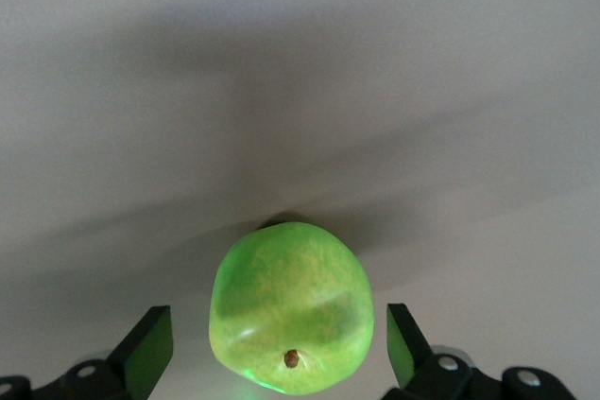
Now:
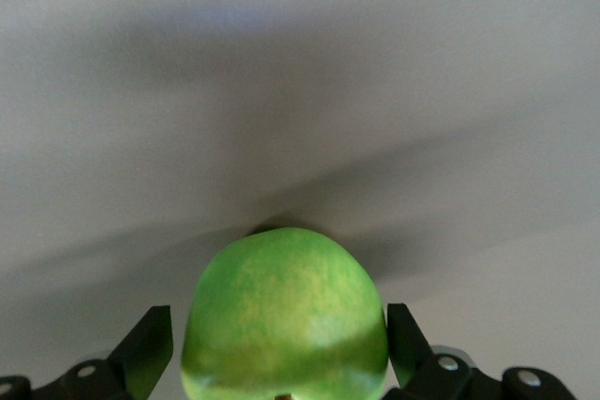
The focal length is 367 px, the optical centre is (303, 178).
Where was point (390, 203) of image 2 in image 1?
[387, 184]
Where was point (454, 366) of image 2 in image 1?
on the gripper
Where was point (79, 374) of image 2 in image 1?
on the gripper
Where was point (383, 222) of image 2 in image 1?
[380, 201]
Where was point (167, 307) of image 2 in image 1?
on the gripper
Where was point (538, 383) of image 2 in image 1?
on the gripper
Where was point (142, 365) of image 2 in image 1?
on the gripper
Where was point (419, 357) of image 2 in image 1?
on the gripper
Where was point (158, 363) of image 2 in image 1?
on the gripper
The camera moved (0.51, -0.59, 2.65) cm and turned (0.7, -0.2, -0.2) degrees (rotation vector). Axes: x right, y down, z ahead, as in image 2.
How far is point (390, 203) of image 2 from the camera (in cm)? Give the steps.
Match in image 1: (387, 184)
Lens distortion: small
Without the rotation = (387, 184) rotated by (-0.7, 0.2, 0.2) degrees = (388, 189)
Parallax in y = 189 - 203 = -14 px
Pixels from centre = 189 - 178 = 11 px
Depth = (focal length * move down - pixels from centre * move ahead) / parallax = (367 * (-0.59) - 11 * 2.65) / (-14) = (-216.53 - 29.15) / (-14) = -245.68 / (-14) = 17.5 cm
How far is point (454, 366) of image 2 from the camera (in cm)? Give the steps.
Match in image 1: it moves with the camera, so can't triangulate
Depth by eye ≈ 10.2 cm
